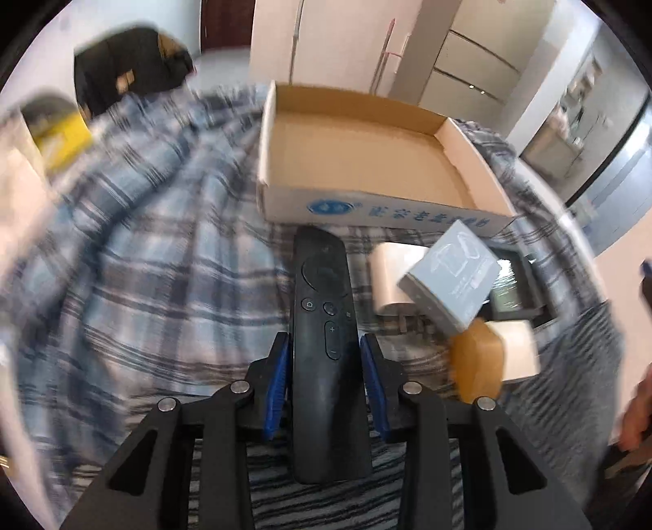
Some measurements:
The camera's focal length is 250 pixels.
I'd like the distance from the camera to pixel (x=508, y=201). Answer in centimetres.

20.2

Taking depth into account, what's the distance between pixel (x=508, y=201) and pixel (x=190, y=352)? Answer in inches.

12.0

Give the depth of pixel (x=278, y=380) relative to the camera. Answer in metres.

0.086

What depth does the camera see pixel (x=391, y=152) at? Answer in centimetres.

25.4

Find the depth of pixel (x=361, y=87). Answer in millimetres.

1289

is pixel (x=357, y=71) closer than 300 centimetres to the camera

yes

